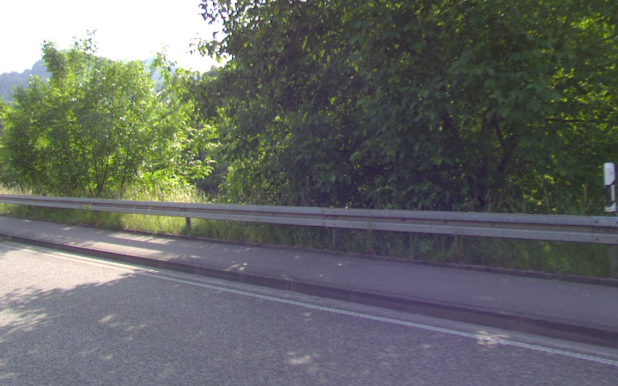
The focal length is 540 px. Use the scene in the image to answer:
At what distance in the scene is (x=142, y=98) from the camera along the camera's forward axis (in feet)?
61.6

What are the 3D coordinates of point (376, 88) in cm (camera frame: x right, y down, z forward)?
(109, -164, 872)

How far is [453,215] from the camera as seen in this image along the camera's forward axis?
24.3 ft

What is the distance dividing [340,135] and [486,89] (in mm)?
2639

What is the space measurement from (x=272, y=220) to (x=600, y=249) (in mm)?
5059

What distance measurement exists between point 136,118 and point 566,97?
13489 millimetres

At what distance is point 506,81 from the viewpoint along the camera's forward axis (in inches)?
301

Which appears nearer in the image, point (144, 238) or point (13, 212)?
point (144, 238)

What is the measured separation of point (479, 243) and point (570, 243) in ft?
3.74

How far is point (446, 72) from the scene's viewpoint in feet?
28.0

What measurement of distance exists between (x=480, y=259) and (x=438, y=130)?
6.82 ft

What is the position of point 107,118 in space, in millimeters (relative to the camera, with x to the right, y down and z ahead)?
(-6288, -2280, 16723)

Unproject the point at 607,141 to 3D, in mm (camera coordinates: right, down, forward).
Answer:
(4399, -752, 8120)

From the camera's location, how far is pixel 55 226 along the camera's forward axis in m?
15.0

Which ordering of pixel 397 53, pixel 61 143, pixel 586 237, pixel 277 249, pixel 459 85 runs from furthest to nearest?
1. pixel 61 143
2. pixel 277 249
3. pixel 397 53
4. pixel 459 85
5. pixel 586 237

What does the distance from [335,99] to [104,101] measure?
960 cm

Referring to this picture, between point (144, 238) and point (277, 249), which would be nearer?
point (277, 249)

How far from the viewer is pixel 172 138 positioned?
15.9 m

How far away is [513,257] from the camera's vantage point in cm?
707

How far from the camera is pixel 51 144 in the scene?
18.9 metres

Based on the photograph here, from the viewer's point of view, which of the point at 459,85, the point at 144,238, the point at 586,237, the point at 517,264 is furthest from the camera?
the point at 144,238

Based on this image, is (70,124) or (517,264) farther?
(70,124)

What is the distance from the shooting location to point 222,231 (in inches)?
420
